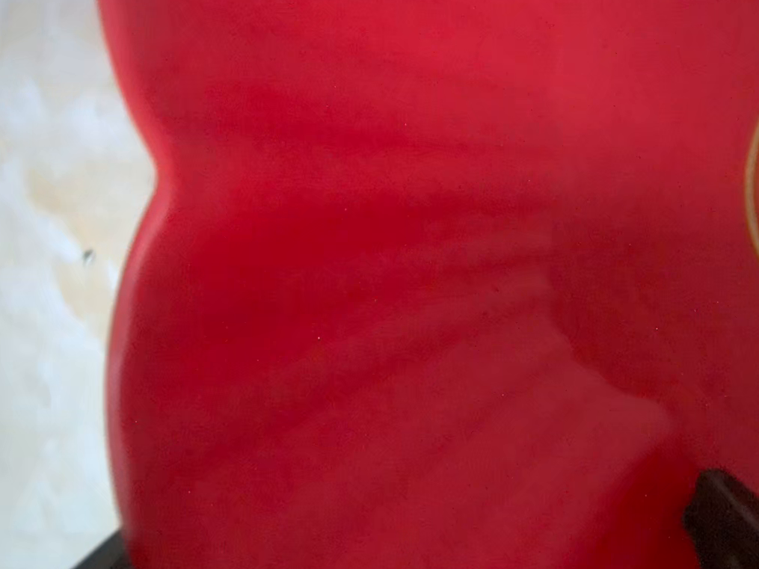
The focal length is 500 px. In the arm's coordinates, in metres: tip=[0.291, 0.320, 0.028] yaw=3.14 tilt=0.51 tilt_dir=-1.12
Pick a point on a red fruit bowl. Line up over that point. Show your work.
Red fruit bowl: pixel (659, 119)
Spot straight below the gripper: (469, 465)
Offset right in the picture ~ 0.038 m
Offset up in the picture ~ 0.069 m
Picture right, in the arm's axes = (cos(yaw), sin(yaw)) = (cos(3.14), sin(3.14)) = (-1.000, 0.002)
Picture up, in the arm's axes = (-sin(yaw), cos(yaw)) = (-0.002, -1.000)
Move = offset right * picture right + offset up * picture up = 0.038 * (-1.000, 0.002) + 0.069 * (-0.002, -1.000) = (-0.038, -0.069) m
Target = tip + move = (0.291, 0.320) + (-0.038, -0.069) = (0.253, 0.251) m
Length of the move = sqrt((-0.038)**2 + (-0.069)**2) = 0.079 m
Already lined up (within 0.02 m)? 0.079 >= 0.02, so no
